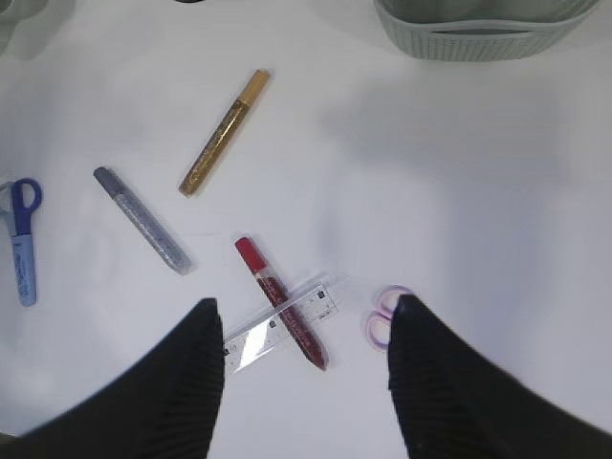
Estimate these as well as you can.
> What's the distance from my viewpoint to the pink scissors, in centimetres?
38.4 cm
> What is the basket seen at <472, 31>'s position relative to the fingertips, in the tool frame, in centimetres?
right 11.4 cm; up 5.3 cm; forward 22.3 cm
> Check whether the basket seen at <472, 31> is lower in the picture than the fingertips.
no
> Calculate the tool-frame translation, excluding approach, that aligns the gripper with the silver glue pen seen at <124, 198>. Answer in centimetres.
left 15.9 cm; down 9.6 cm
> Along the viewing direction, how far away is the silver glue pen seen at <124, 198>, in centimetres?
43.4 cm
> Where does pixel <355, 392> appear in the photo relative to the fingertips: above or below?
below
